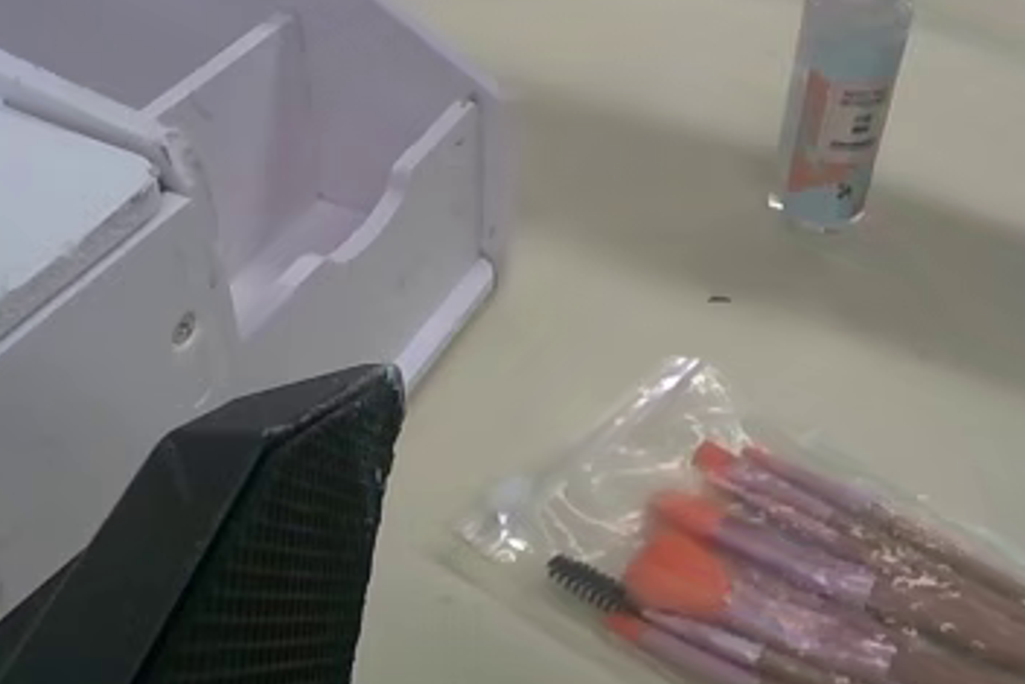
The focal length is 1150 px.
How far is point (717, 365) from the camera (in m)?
0.328
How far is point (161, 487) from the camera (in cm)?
7.2
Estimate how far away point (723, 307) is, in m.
0.347
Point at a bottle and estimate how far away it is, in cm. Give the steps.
Position in the image: (854, 21)
Endpoints: (795, 56), (894, 81)
Size in pixels = √((894 - 795)² + (81 - 56)²) = 102 px
True size ≈ 3.1 cm
Distance from the camera = focal length × true size / size in pixels = 1150 × 3.1 / 102 = 35.0 cm
